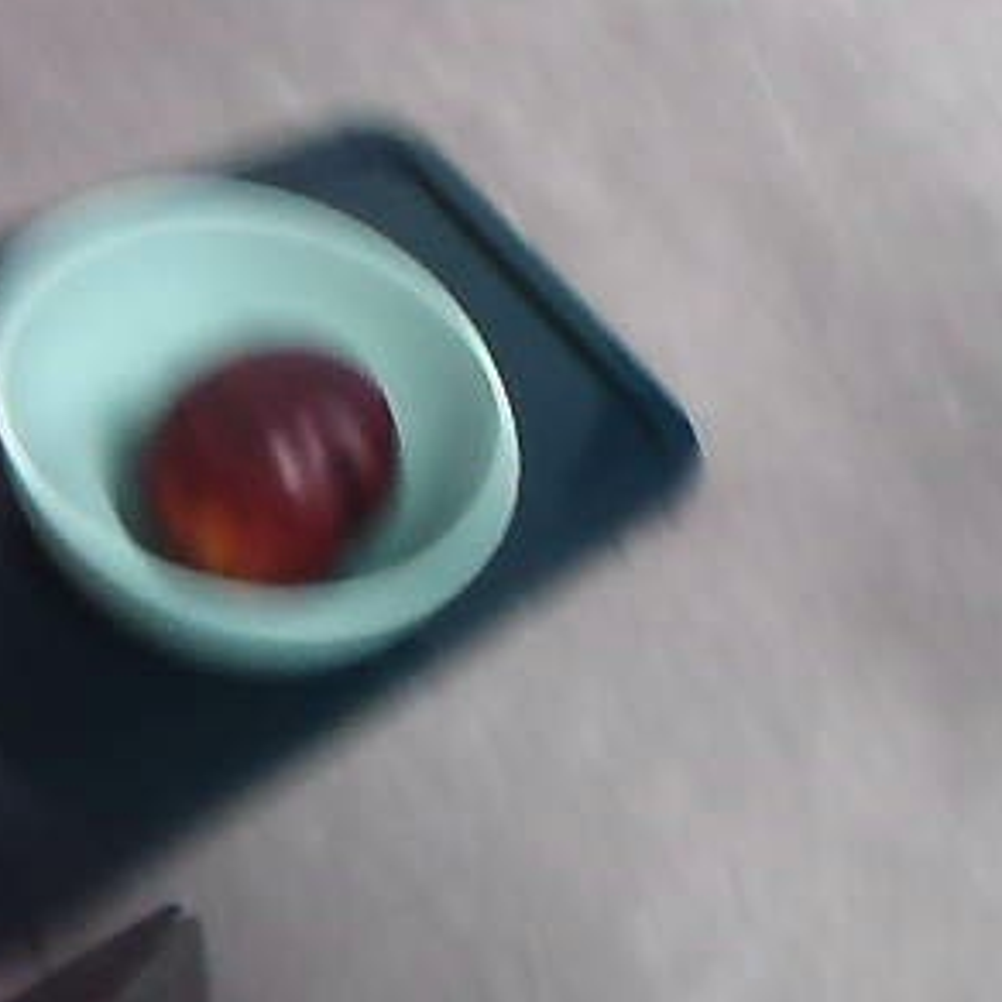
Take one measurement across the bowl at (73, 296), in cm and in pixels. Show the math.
Real size ~ 12.3 cm
Edges: (23, 506), (478, 331)
Apparent size = sqrt((478 - 23)**2 + (506 - 331)**2) = 487 px
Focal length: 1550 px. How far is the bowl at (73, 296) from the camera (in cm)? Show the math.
Depth = focal length * real size / apparent size = 1550 * 12.3 / 487 = 39.1 cm
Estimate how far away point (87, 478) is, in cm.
39.4
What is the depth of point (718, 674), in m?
0.455
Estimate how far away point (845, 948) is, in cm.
42.2
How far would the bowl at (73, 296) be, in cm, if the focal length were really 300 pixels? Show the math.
Depth = focal length * real size / apparent size = 300 * 12.3 / 487 = 7.6 cm
